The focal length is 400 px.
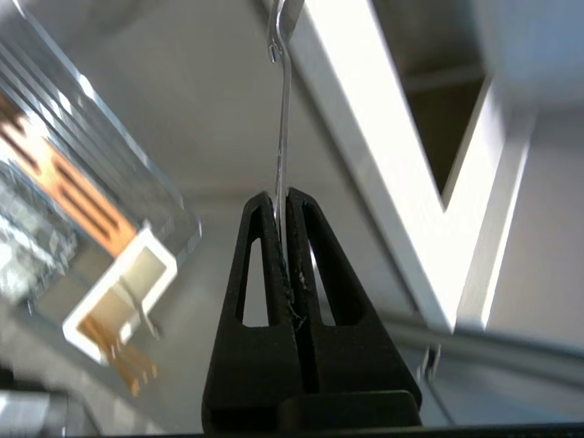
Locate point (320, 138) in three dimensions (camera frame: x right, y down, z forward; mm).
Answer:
(32, -98, 489)

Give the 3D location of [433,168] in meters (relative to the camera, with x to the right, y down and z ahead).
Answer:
(0.239, -0.086, 0.708)

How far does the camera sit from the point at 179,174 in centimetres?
71.0

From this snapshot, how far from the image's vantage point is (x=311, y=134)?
1.605 feet

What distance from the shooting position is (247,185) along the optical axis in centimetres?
64.0

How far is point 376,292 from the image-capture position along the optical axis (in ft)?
2.424

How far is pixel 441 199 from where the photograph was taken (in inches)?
25.73

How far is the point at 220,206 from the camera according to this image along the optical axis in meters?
0.725

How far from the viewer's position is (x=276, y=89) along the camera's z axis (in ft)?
1.548

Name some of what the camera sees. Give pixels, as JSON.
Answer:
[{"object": "silver spoon", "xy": [282, 121]}]

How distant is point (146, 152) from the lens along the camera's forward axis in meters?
0.692
